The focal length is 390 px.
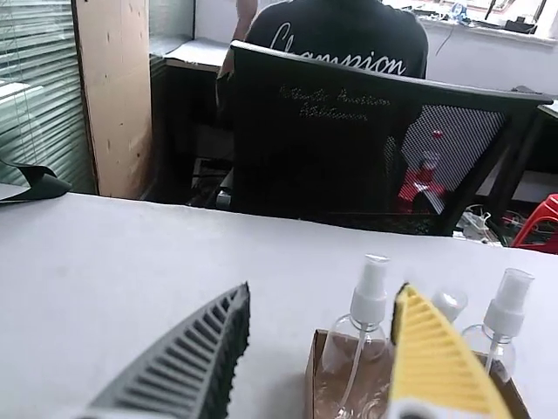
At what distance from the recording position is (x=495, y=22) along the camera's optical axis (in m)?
2.03

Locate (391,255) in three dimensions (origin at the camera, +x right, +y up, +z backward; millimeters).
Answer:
(148, -60, -523)

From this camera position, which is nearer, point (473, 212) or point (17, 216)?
point (17, 216)

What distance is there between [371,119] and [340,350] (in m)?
0.43

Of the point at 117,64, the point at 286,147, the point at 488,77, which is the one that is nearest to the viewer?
the point at 286,147

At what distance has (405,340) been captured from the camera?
107mm

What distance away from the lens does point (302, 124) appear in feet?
2.09

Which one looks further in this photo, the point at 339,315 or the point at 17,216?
the point at 17,216

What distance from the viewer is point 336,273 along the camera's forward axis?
0.47 metres

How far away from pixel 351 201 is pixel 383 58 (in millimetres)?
369

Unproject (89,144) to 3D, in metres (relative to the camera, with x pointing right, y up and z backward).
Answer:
(-0.499, 0.172, -1.033)

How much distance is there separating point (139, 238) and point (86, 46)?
0.69m

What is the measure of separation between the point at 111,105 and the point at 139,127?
0.756ft

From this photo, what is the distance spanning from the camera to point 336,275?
0.47 m

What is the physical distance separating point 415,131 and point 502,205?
73.71 inches

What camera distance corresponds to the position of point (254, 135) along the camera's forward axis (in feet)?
2.17

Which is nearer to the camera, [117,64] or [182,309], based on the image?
[182,309]

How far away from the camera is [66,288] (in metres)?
0.40

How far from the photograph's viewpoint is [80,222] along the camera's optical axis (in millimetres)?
493

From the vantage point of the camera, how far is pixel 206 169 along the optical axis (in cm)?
201.8

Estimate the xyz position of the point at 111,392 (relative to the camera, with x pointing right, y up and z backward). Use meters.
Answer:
(-0.035, -0.037, -0.081)

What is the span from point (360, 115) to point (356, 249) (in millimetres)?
220

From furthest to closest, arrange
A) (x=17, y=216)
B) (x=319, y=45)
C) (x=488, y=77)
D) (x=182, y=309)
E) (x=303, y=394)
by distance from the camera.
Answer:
(x=488, y=77) > (x=319, y=45) > (x=17, y=216) > (x=182, y=309) > (x=303, y=394)
